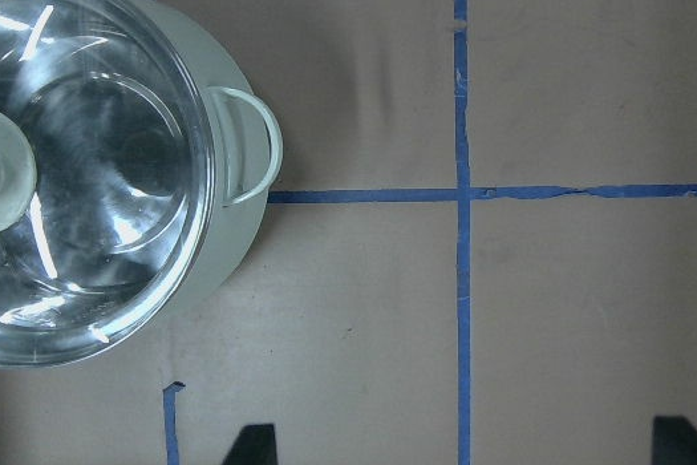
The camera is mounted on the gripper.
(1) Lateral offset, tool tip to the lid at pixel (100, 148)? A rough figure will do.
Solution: To line the gripper up with the lid at pixel (100, 148), it needs to move 10 inches left.
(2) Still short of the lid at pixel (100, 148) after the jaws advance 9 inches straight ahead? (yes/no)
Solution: yes
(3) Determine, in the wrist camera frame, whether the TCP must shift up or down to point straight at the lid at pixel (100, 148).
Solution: Seen from the hand camera, aiming at the lid at pixel (100, 148) calls for a shift up.
